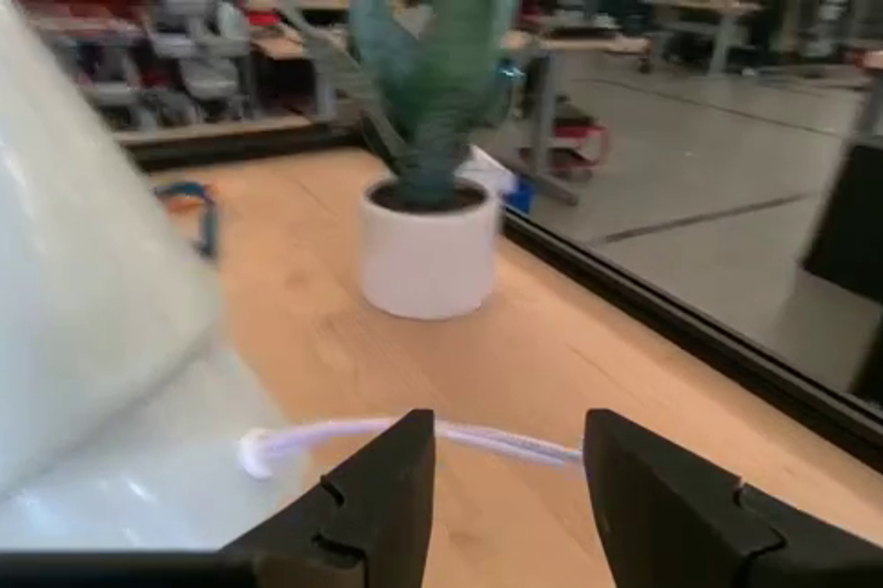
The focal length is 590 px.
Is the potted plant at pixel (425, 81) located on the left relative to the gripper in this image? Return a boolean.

True

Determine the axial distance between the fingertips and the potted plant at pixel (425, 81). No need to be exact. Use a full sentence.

Depth-wise, along the approach, the potted plant at pixel (425, 81) lies in front of the fingers by 26 cm.

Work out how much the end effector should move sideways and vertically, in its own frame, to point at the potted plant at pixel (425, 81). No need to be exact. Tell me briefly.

It's 3 cm to the left and 7 cm up.

